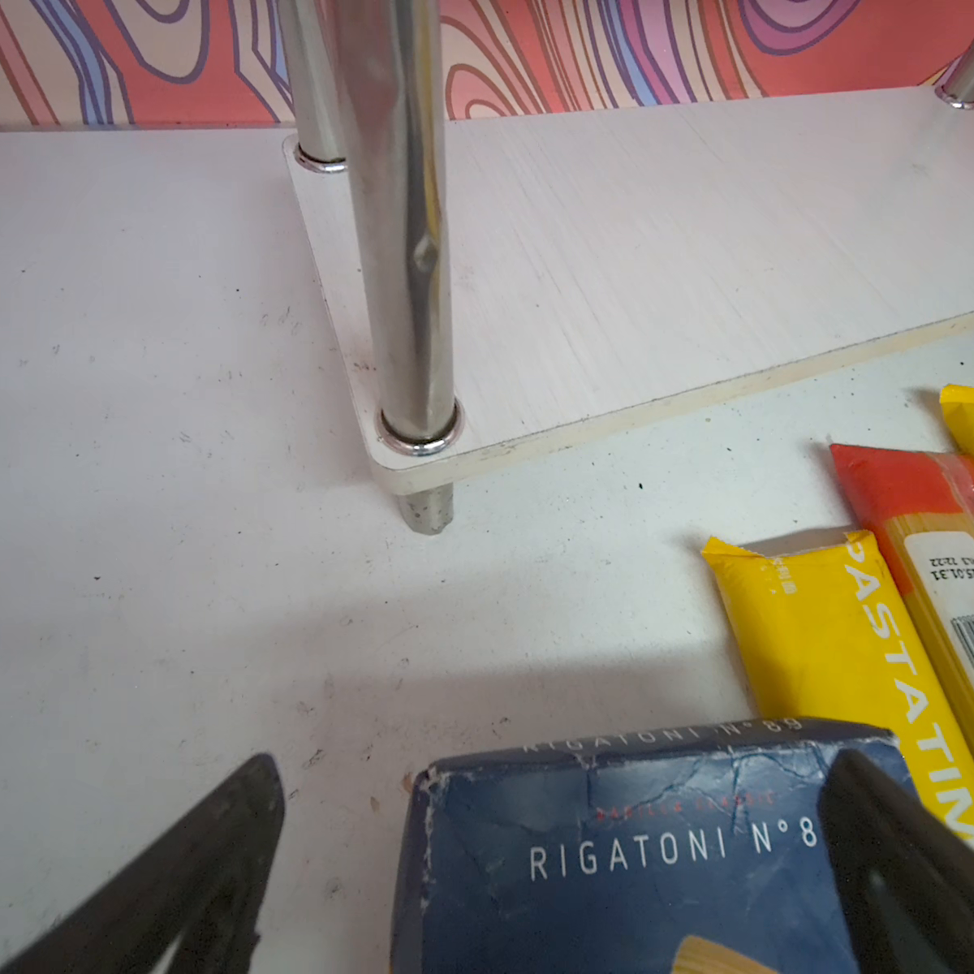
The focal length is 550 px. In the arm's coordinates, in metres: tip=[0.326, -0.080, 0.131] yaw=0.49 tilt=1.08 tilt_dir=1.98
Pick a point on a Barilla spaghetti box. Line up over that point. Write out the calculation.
Barilla spaghetti box: at (627, 854)
Where the gripper would land: (514, 818)
Gap right in the picture ≈ 0.029 m
Gap up in the picture ≈ -0.007 m
Picture right, in the arm's axes = (cos(yaw), sin(yaw)) = (cos(0.49), sin(0.49)) = (0.882, 0.471)
Picture up, in the arm's axes = (-sin(yaw), cos(yaw)) = (-0.471, 0.882)
Move = gap right · picture right + gap up · picture up = 0.029 · (0.882, 0.471) + (-0.007) · (-0.471, 0.882) = (0.029, 0.007) m
New position = tip + move = (0.326, -0.080) + (0.029, 0.007) = (0.355, -0.073) m
Distance to move = √(0.029² + 0.007²) = 0.030 m
Lined up before the move (within 0.02 m)? 0.030 ≥ 0.02, so no
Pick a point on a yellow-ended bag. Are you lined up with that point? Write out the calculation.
Yellow-ended bag: at (832, 651)
Where the gripper would land: (514, 818)
Gap right in the picture ≈ 0.128 m
Gap up in the picture ≈ 0.057 m
Picture right, in the arm's axes = (cos(yaw), sin(yaw)) = (cos(0.49), sin(0.49)) = (0.882, 0.471)
Picture up, in the arm's axes = (-sin(yaw), cos(yaw)) = (-0.471, 0.882)
Move = gap right · picture right + gap up · picture up = 0.128 · (0.882, 0.471) + 0.057 · (-0.471, 0.882) = (0.086, 0.111) m
New position = tip + move = (0.326, -0.080) + (0.086, 0.111) = (0.412, 0.031) m
Distance to move = √(0.086² + 0.111²) = 0.140 m
Lined up (within 0.02 m)? 0.140 ≥ 0.02, so no
